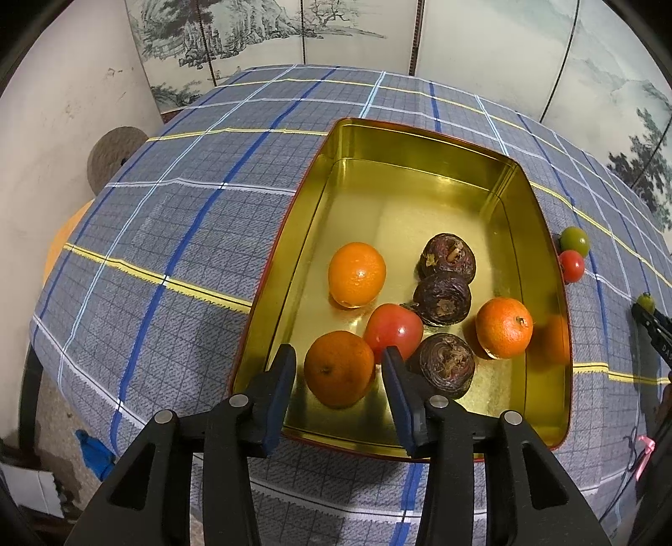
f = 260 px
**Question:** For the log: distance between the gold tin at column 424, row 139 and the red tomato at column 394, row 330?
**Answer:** 0.174 m

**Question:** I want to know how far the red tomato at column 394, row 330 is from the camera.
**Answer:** 0.129 m

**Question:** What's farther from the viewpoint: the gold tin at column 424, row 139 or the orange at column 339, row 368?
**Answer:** the gold tin

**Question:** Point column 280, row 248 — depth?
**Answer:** 0.132 m

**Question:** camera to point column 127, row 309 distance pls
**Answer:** 0.162 m

